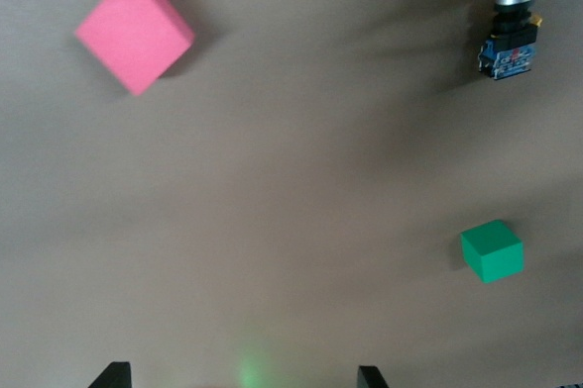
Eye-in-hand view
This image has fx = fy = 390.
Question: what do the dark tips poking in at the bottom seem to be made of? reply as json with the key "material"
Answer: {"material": "plastic"}

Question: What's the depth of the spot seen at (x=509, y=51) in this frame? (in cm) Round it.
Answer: 34 centimeters.

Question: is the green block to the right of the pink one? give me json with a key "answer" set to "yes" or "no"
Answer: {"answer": "yes"}

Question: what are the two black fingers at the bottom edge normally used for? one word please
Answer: gripping

